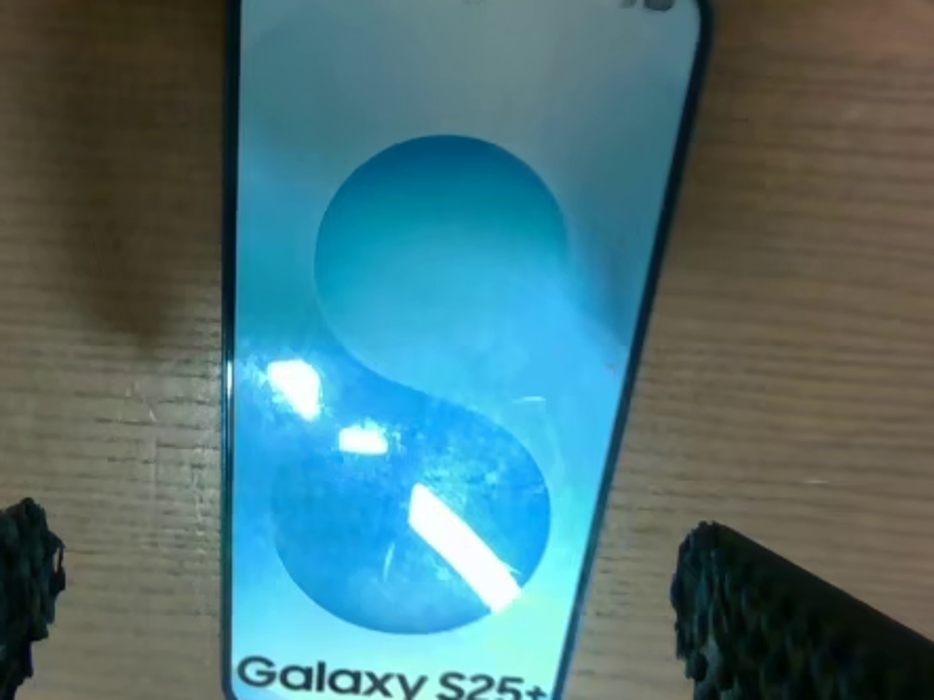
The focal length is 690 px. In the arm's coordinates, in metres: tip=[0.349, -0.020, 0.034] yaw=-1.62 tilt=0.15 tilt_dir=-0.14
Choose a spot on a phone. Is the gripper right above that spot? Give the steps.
Phone: pixel (448, 321)
Spot straight below the gripper: (358, 441)
Error right in the picture ≈ 0.015 m
Error up in the picture ≈ 0.024 m
Picture right, in the arm's axes = (cos(yaw), sin(yaw)) = (cos(-1.62), sin(-1.62)) = (-0.049, -0.999)
Picture up, in the arm's axes = (-sin(yaw), cos(yaw)) = (0.999, -0.049)
Move = error right * picture right + error up * picture up = 0.015 * (-0.049, -0.999) + 0.024 * (0.999, -0.049) = (0.023, -0.016) m
Goal = tip + move = (0.349, -0.020) + (0.023, -0.016) = (0.372, -0.036) m
Length of the move = sqrt(0.023^2 + (-0.016)^2) = 0.028 m
Lined up (within 0.02 m)? 0.028 >= 0.02, so no
